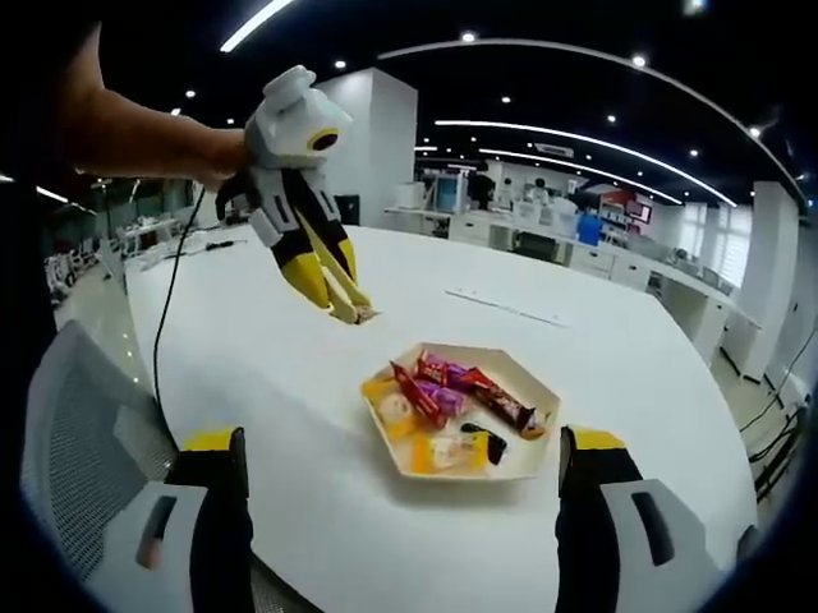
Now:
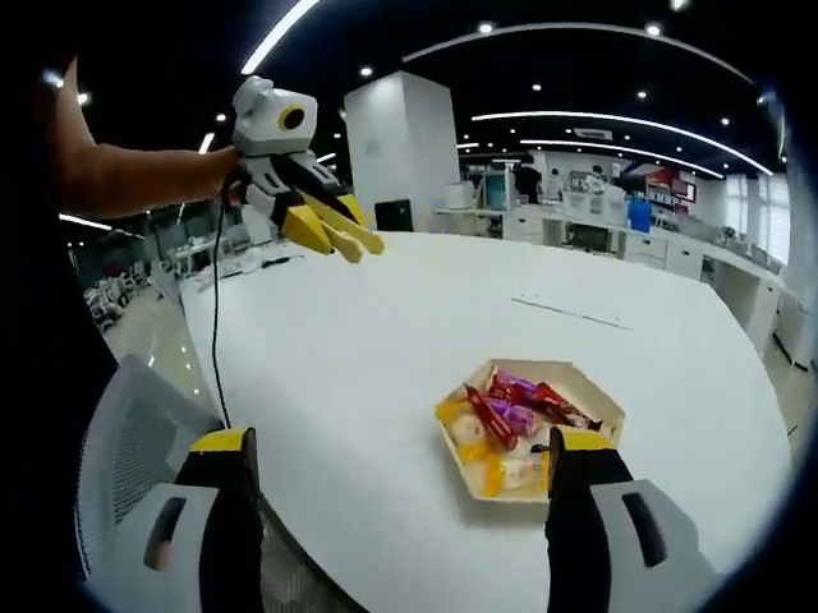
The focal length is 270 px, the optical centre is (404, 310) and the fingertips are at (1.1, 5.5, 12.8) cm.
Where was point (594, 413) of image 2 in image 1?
[527, 399]
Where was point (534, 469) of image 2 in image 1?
[465, 448]
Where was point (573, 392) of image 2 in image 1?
[505, 378]
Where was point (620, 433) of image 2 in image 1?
[554, 419]
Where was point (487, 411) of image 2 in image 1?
[415, 391]
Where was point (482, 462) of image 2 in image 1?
[410, 440]
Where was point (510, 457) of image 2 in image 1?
[440, 436]
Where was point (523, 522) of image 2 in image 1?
[457, 501]
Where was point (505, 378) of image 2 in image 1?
[435, 361]
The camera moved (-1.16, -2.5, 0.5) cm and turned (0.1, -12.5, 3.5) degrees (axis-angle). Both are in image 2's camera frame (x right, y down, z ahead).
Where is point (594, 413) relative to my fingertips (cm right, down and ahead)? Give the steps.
Match in image 1: (527, 399)
Lens distortion: too large to triangulate
Estimated depth ~ 24.5 cm
Right of the camera ~ 22.7 cm
Down from the camera ~ 12.3 cm
From the fingertips = (right, down, depth) - fingertips = (22.7, 12.3, 24.5) - (1.1, 5.5, 12.8) = (21.6, 6.8, 11.7) cm
Between the fingers? no
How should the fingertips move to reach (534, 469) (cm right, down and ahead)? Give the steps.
Match in image 1: (465, 448)
Lens distortion: too large to triangulate
Estimated depth ~ 19.0 cm
Right of the camera ~ 11.7 cm
Down from the camera ~ 14.2 cm
From the fingertips = (right, down, depth) - fingertips = (11.7, 14.2, 19.0) - (1.1, 5.5, 12.8) = (10.6, 8.7, 6.2) cm
Between the fingers? no
